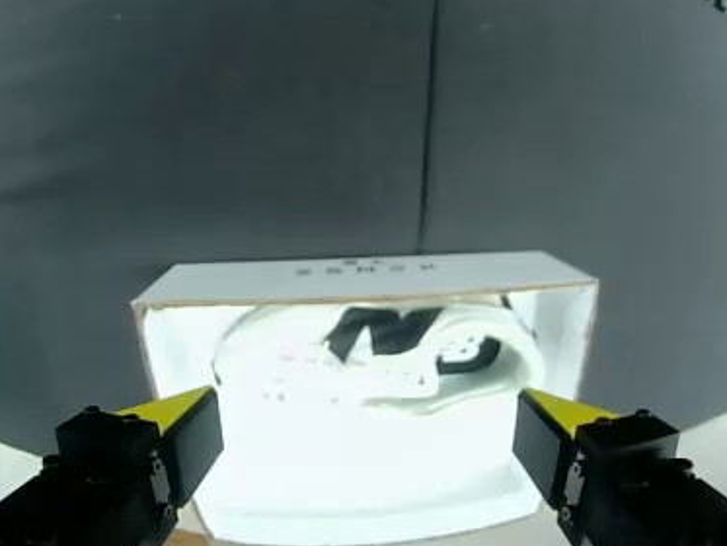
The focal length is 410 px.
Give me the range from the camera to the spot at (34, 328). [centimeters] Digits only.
37.9

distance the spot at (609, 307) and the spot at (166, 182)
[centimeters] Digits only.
50.3

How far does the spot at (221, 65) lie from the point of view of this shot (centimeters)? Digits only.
32.5

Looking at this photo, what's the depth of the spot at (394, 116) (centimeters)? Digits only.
35.3

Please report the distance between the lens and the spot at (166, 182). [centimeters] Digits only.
35.1

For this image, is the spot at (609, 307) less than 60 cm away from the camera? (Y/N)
Y.

